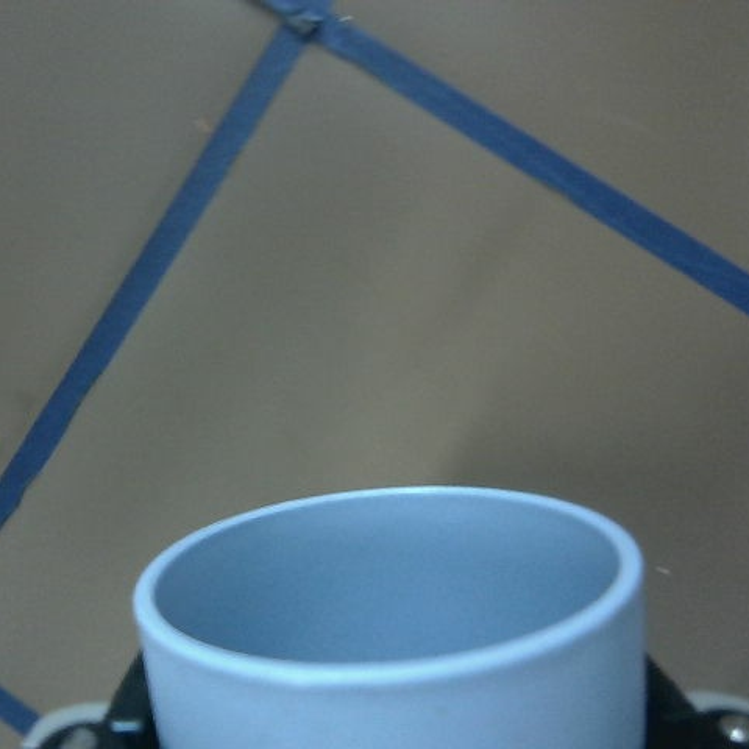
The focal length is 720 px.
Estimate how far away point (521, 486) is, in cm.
21.7
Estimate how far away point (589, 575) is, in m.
0.160
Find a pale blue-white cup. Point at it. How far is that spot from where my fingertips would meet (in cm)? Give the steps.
Where the fingertips would meet: pixel (381, 640), depth ≈ 16.0 cm
Pale blue-white cup: pixel (418, 617), depth ≈ 16.3 cm
Ahead = object depth − fingertip depth = 16.3 − 16.0 = 0.3 cm
Right of the fingertips ≈ 0.9 cm
Down from the fingertips ≈ -0.4 cm
Total distance = √(ahead² + right² + down²) = √(0.3² + 0.9² + (-0.4)²) = 1.0 cm
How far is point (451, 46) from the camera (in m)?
0.210
